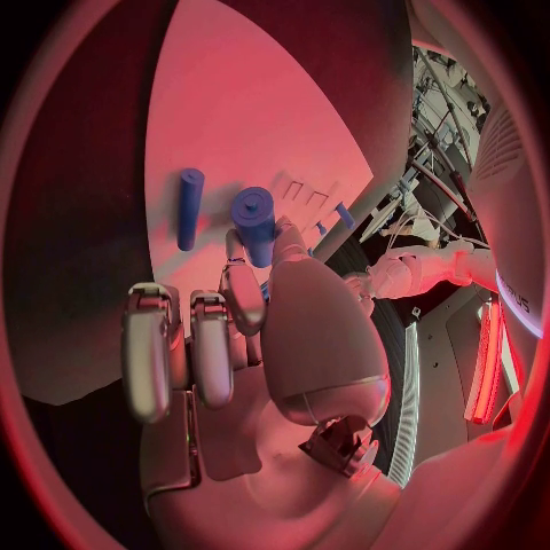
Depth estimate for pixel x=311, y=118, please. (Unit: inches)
3.9in

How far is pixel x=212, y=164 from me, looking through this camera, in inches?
3.5in

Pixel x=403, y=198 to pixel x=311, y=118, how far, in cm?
157.5cm

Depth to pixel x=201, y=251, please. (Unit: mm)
143mm

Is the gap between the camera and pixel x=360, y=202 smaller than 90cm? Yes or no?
yes

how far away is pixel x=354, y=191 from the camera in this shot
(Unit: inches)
10.6in

